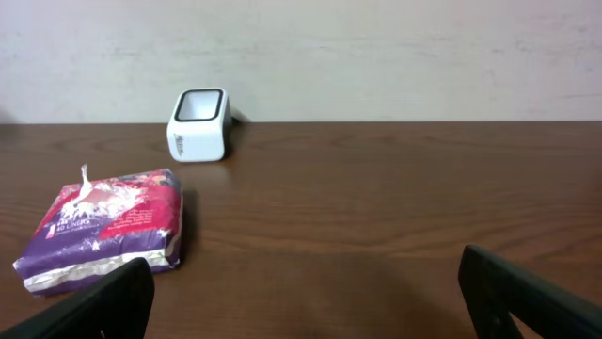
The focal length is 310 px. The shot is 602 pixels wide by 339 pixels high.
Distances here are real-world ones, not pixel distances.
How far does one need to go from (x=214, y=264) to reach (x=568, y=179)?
0.472 meters

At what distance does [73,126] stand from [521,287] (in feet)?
2.621

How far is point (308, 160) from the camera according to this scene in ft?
1.592

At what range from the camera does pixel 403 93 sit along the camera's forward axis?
562 millimetres

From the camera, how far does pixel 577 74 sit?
0.512m

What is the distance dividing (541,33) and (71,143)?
2.771 feet

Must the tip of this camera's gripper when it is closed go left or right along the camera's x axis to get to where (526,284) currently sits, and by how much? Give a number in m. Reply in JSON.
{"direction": "right", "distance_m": 0.053}

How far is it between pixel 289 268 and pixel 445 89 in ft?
1.448

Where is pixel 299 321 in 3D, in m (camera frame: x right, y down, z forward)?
(0.001, 0.129, 0.256)

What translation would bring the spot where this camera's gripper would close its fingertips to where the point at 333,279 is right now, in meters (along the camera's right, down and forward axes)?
(0.034, 0.071, 0.196)

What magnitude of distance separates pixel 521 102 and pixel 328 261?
490 mm

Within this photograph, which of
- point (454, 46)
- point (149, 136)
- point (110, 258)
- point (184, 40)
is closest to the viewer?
point (110, 258)

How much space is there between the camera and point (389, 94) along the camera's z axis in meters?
0.566

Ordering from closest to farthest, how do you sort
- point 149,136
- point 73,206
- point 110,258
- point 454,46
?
point 110,258 < point 73,206 < point 454,46 < point 149,136

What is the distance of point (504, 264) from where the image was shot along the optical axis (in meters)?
0.080

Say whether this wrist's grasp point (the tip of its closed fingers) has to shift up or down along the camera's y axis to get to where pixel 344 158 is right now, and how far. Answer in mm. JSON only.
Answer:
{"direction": "up", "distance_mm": 50}

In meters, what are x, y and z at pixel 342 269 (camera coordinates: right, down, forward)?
(0.044, 0.099, 0.299)

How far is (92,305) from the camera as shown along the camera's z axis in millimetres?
67

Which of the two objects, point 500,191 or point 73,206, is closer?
point 73,206

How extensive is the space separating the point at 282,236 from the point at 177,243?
110 millimetres

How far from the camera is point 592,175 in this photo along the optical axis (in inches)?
16.45

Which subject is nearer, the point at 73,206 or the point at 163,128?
the point at 73,206

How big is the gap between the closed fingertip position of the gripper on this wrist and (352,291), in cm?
20.5

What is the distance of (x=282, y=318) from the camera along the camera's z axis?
25.8 centimetres

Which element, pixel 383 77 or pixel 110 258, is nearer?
pixel 110 258

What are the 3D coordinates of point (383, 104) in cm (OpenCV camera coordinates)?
(16.1, -12.1, 57.7)

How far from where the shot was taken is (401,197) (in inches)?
15.50
